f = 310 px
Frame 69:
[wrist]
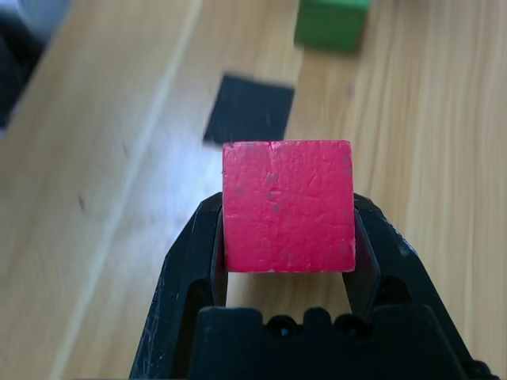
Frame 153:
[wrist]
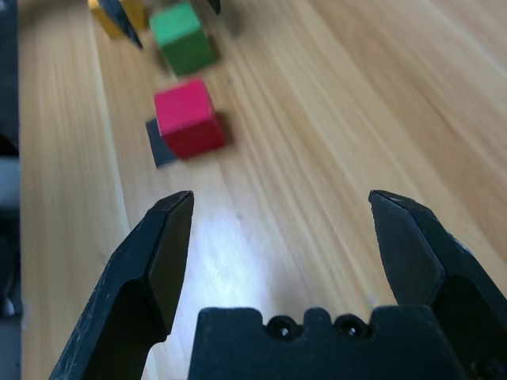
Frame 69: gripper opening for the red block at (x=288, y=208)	42 mm.
